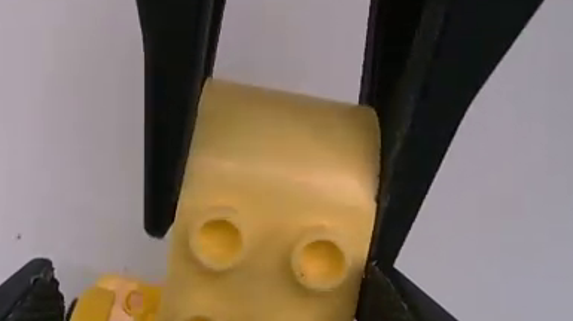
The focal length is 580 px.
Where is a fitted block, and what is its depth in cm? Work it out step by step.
Pixel: (271, 232)
Edge pixels: (175, 217), (365, 256)
Apparent span = √((365 − 175)² + (256 − 217)²) = 194 px
True span ≈ 3.1 cm
Depth = focal length × true span ÷ apparent span = 580 × 3.1 ÷ 194 = 9.3 cm
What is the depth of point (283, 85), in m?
0.286
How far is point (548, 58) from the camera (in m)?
0.310
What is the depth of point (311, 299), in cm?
9.2
